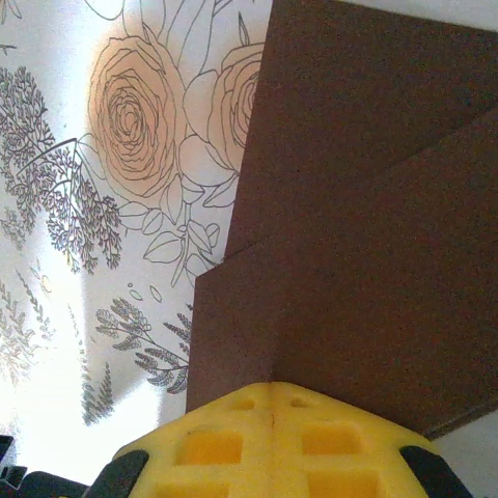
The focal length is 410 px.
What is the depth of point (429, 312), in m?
0.07
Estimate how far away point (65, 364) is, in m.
0.17
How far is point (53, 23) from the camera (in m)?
0.11
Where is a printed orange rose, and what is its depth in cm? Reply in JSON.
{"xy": [137, 90], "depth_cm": 9.7}
